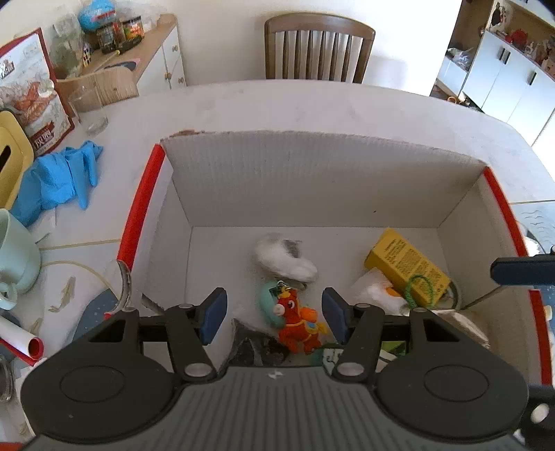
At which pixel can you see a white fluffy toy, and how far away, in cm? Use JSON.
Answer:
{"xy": [284, 257], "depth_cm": 19.4}

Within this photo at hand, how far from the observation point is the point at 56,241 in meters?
0.215

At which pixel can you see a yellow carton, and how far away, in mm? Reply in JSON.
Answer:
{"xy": [408, 264], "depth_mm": 179}

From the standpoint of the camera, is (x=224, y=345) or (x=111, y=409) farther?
(x=224, y=345)

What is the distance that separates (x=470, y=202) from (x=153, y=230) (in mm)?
257

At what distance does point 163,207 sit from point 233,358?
0.394 ft

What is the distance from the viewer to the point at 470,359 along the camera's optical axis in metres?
0.053

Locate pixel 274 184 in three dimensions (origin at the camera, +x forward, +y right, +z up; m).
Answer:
(0.194, -0.002, 0.037)

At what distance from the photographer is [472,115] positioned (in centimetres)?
41.9

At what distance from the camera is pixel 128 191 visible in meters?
0.256

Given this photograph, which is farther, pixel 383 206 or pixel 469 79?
pixel 469 79

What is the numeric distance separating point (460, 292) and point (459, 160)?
0.122 metres

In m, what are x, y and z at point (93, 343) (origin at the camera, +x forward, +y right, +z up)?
(0.062, -0.058, -0.035)

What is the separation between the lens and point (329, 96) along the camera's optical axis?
378mm

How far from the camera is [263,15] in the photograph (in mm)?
681

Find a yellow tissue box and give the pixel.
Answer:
(9, 156)

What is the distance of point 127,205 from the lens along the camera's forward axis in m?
0.246

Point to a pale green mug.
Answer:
[16,253]

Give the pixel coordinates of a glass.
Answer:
[88, 109]

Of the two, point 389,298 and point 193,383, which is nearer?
point 193,383

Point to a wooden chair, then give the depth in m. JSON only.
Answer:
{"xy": [319, 22], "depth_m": 0.683}

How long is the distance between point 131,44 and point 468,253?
2.565 feet

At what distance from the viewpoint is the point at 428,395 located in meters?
0.045
